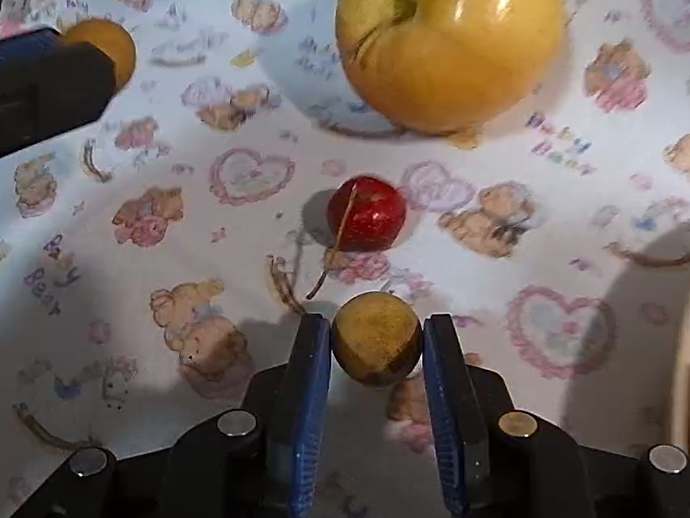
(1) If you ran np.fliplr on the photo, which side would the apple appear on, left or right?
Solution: Left.
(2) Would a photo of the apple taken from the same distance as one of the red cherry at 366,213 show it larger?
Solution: Yes.
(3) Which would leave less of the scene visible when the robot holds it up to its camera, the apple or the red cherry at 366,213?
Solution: The apple.
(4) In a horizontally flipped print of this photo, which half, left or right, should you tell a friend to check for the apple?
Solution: Left.
